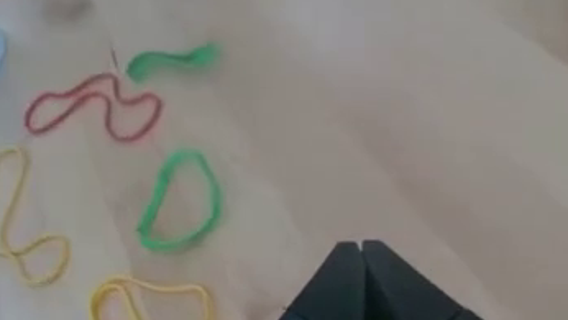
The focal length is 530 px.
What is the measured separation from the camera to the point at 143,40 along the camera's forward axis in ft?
1.312

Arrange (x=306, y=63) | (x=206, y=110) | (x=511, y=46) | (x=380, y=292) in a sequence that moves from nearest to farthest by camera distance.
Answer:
(x=380, y=292)
(x=511, y=46)
(x=306, y=63)
(x=206, y=110)

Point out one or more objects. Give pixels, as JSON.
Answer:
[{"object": "red band", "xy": [114, 105]}]

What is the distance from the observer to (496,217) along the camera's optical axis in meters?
0.216

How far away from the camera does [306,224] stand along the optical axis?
0.258m

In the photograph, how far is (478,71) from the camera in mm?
254

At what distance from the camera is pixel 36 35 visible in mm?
482

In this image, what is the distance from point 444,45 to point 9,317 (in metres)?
0.298

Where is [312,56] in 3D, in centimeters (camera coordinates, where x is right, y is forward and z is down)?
(1.7, 31.1, -6.0)

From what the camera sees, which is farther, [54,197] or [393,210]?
[54,197]

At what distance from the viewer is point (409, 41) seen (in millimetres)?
283

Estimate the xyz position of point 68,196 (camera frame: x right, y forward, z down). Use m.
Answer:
(-0.141, 0.354, 0.024)

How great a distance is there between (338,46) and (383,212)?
0.358 feet

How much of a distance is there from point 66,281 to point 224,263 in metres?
0.111

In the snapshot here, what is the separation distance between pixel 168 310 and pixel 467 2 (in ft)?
0.730

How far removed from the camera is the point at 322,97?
11.51 inches

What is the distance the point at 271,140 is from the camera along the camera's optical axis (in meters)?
0.295

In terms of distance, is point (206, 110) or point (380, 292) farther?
point (206, 110)
